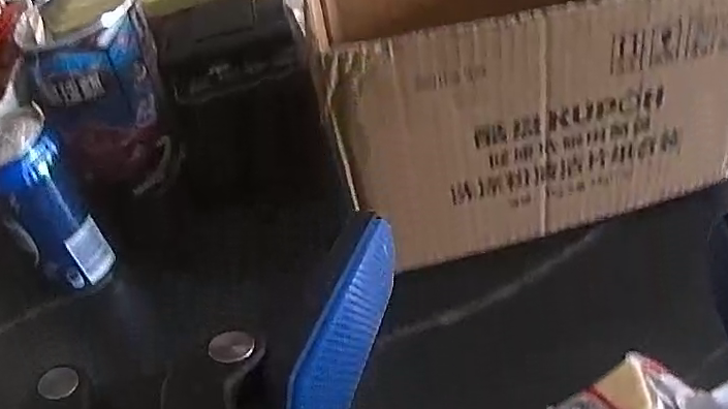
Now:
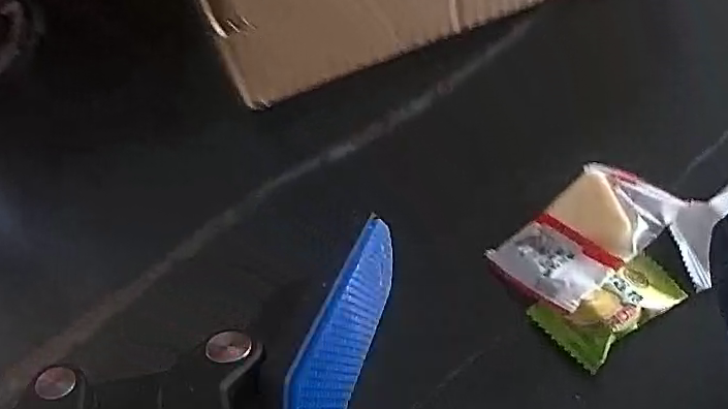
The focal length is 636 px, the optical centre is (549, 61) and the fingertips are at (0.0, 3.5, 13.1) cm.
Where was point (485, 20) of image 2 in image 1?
[566, 227]
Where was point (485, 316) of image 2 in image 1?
out of view
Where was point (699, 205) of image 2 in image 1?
[704, 394]
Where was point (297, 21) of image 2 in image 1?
[426, 223]
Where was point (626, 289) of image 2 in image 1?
out of view
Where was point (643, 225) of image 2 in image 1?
[661, 405]
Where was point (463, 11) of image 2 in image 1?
[549, 222]
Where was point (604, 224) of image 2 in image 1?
[633, 401]
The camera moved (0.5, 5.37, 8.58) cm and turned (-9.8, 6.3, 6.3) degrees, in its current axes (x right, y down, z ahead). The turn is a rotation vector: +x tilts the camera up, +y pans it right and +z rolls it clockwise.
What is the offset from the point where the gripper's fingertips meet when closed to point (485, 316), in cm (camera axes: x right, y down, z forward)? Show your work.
Same point in image 1: out of view, so can't triangulate
Estimated depth ≈ 19.7 cm
Right of the camera ≈ -2.1 cm
Down from the camera ≈ 8.4 cm
Offset = (right, down, depth) − fingertips = (-2.1, 8.4, 19.7) − (0.0, 3.5, 13.1) = (-2.1, 4.9, 6.6) cm
If I closed now, would that point be between the fingertips? no
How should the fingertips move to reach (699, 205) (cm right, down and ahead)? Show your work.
Same point in image 1: (704, 394)
Lens distortion: too large to triangulate
Estimated depth ≈ 21.2 cm
Right of the camera ≈ 5.2 cm
Down from the camera ≈ 5.0 cm
Offset = (right, down, depth) − fingertips = (5.2, 5.0, 21.2) − (0.0, 3.5, 13.1) = (5.2, 1.5, 8.1) cm
If I closed now, would that point be between the fingertips? no
